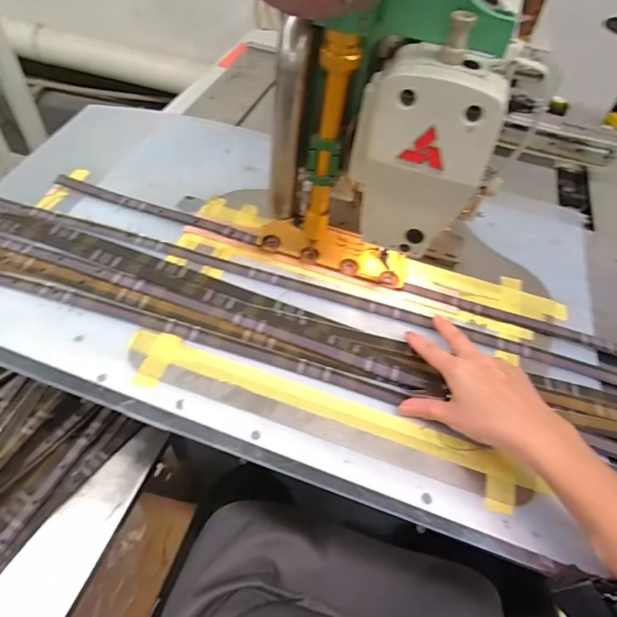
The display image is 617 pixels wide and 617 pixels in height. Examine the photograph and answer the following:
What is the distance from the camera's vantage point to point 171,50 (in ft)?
6.584

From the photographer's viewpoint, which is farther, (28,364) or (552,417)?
(28,364)

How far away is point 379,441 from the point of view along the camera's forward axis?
0.418 m

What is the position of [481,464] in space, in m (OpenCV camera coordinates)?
(0.158, 0.141, 0.415)

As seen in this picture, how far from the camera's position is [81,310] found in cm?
46.9

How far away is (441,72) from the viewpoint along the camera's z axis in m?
0.316

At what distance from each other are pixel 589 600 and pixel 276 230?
44.8cm

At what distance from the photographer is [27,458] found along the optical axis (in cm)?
61.4

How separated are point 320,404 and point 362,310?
126 mm

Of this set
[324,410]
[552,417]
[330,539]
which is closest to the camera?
[552,417]

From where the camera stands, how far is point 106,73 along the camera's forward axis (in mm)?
2061

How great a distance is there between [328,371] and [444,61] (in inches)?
11.44

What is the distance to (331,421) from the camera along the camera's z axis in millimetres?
425

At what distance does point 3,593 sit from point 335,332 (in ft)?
1.654

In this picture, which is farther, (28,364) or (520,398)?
(28,364)

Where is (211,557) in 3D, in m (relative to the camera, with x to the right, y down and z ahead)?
(-0.125, 0.318, 0.585)

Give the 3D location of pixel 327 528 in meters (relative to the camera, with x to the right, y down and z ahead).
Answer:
(0.027, 0.318, 0.664)

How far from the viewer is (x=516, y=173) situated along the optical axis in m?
0.692

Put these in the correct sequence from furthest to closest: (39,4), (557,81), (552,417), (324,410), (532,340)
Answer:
1. (39,4)
2. (557,81)
3. (532,340)
4. (324,410)
5. (552,417)

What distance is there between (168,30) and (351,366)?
2109mm

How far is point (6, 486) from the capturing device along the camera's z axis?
23.26 inches

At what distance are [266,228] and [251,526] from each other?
0.407 m

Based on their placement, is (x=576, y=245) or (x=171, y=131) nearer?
(x=576, y=245)
